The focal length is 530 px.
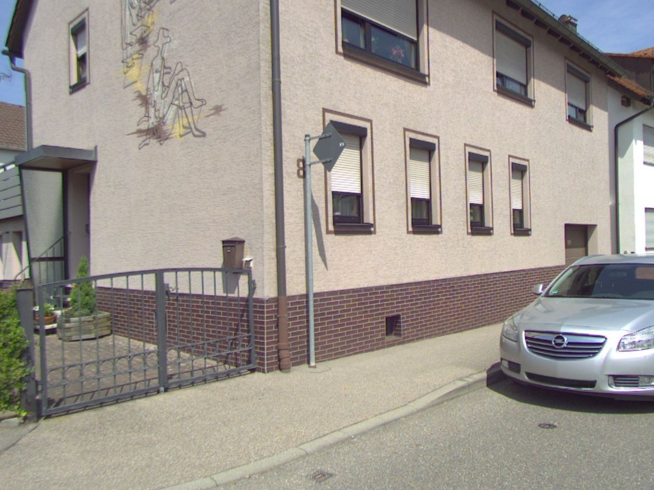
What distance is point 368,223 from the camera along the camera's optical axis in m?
7.47

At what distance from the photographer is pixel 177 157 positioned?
24.9 feet

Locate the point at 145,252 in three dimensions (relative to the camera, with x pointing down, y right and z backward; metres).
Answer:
(0.10, -2.78, -8.23)

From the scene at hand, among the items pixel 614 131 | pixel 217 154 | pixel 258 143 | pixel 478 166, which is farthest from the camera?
pixel 614 131

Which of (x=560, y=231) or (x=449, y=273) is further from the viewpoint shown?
(x=560, y=231)

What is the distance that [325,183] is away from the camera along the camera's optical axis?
696 centimetres

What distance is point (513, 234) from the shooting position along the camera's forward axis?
1085 cm

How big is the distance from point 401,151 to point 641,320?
4136mm

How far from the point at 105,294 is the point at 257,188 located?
4.44m

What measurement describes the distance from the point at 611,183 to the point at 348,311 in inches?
462

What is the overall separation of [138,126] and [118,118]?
28.8 inches

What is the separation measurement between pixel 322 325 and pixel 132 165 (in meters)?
4.15

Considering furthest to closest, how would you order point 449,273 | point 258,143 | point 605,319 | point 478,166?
point 478,166 → point 449,273 → point 258,143 → point 605,319

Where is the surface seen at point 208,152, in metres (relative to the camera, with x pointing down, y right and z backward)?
(-1.17, -1.55, -7.03)

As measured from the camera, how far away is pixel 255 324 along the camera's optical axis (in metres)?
6.21

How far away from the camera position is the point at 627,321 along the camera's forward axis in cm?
507

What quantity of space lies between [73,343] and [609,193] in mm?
14224

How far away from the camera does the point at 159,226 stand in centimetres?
795

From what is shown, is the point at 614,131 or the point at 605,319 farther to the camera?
the point at 614,131

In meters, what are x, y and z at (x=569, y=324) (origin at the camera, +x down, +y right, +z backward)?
(0.74, 2.37, -5.15)

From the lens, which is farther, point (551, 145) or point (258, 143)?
point (551, 145)

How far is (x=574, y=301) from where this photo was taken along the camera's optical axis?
230 inches

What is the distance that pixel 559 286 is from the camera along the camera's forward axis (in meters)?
6.76
